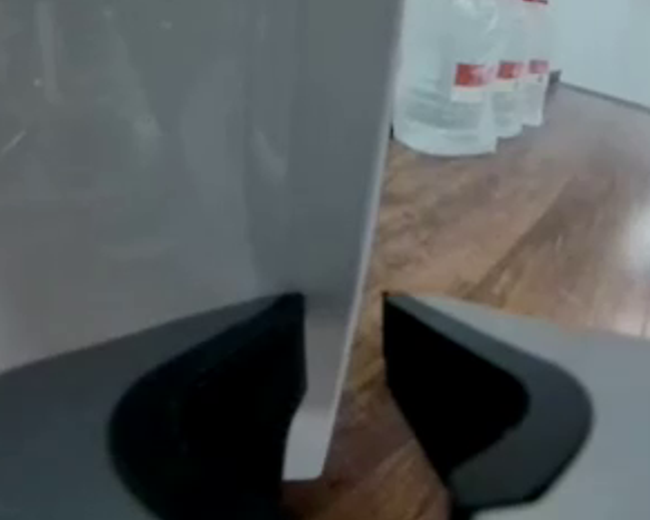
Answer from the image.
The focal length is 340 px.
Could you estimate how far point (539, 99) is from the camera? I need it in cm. 98.3 centimetres
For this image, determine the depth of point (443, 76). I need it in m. 0.688 metres
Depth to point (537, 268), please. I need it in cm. 49.2 centimetres
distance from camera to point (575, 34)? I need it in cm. 144.2 centimetres
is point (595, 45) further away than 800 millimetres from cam yes
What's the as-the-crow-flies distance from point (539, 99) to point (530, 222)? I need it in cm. 73.6 centimetres
